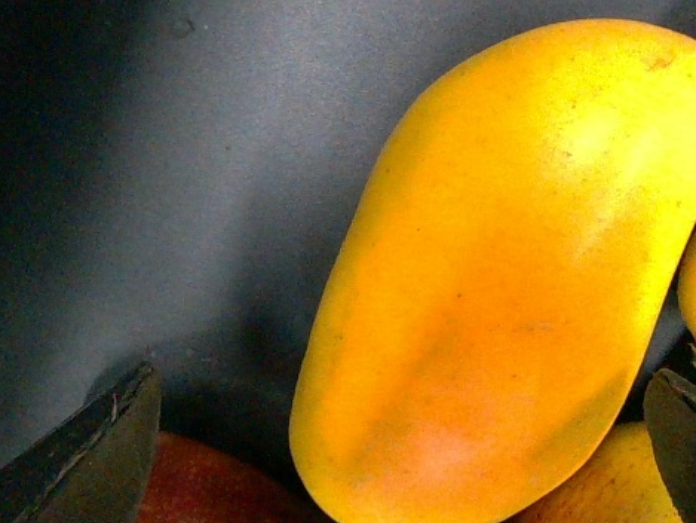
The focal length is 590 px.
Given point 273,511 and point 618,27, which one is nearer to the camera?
point 618,27

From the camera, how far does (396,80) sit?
0.425 feet

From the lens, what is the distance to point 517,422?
100 mm

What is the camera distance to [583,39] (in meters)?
0.09

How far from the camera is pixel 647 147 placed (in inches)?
3.52

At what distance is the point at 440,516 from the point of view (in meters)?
0.11

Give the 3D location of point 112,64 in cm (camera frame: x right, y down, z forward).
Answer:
(-5.4, -4.5, 13.5)

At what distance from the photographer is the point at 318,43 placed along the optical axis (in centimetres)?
12.9

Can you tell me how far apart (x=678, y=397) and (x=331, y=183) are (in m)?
0.08

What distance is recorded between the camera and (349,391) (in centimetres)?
10.7

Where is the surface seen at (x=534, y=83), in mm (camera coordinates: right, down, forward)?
(29, -28, 92)

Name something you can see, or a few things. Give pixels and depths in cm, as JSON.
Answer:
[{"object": "mango", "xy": [515, 278], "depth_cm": 9.3}]

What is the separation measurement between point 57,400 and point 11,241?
0.04 metres

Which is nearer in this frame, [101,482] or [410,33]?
[101,482]

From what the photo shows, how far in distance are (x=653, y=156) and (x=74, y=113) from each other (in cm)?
12.4

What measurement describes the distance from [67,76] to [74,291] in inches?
2.09

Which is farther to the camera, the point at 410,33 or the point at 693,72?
the point at 410,33

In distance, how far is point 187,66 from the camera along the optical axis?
0.13 meters
